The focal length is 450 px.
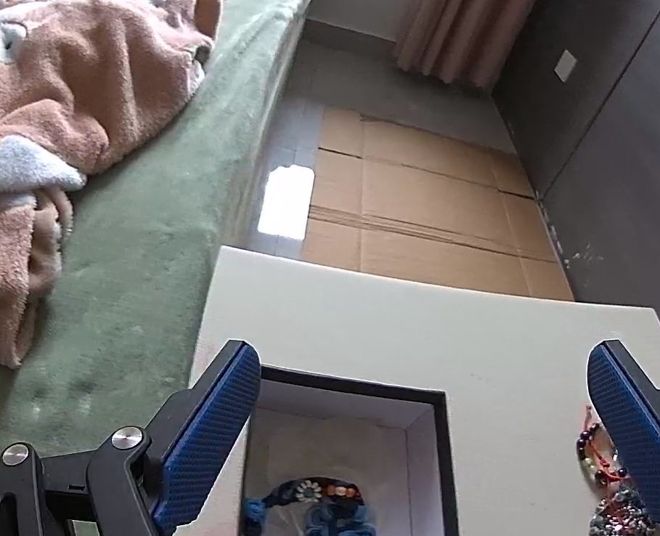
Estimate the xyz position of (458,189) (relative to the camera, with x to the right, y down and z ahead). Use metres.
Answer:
(0.355, -0.216, 1.190)

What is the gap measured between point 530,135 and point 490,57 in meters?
0.387

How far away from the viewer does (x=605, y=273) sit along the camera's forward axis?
2.938ft

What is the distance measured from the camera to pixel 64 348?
9.85 inches

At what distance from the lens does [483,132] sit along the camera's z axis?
1.441 m

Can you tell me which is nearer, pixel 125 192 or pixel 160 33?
pixel 125 192

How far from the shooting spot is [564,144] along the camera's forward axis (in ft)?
3.662

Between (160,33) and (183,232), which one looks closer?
(183,232)

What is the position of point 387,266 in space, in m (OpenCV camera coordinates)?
(0.123, -0.004, 0.958)

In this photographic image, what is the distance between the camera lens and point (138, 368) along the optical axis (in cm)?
26.0

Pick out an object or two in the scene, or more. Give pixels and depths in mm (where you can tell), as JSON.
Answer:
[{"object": "pink blanket", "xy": [4, 123]}, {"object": "white table", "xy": [512, 348], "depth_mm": 330}, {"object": "black box", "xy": [443, 478], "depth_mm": 205}]

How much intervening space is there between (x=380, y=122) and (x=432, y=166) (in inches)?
9.10

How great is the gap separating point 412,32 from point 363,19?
0.236 metres

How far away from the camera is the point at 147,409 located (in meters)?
0.246

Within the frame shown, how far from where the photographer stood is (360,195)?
1.090 meters

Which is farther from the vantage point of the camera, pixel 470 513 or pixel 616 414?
pixel 470 513

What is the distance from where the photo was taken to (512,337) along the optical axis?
1.108ft

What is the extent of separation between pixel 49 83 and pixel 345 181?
85.4 centimetres
